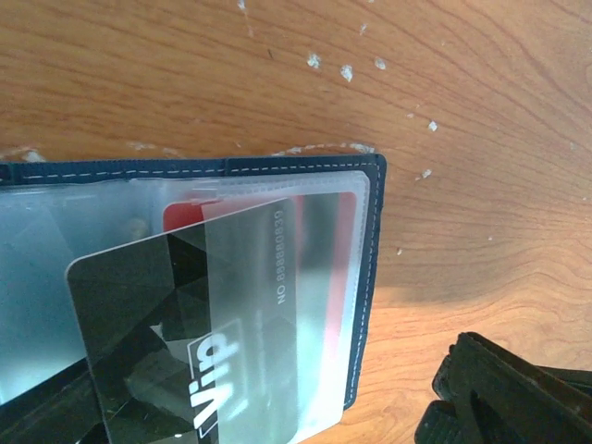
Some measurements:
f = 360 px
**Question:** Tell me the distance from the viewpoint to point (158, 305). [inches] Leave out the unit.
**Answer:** 2.9

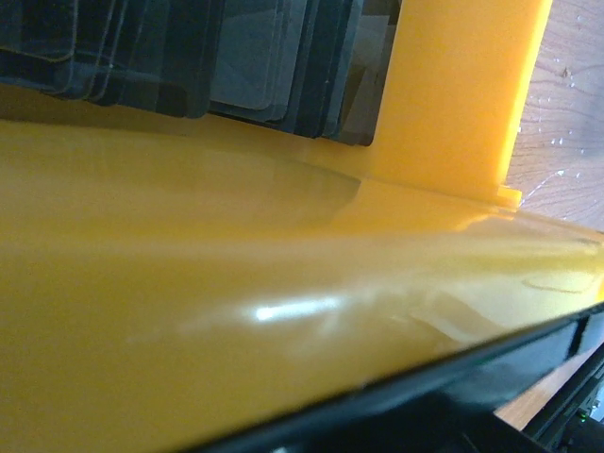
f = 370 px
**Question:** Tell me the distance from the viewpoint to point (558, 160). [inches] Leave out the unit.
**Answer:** 9.5

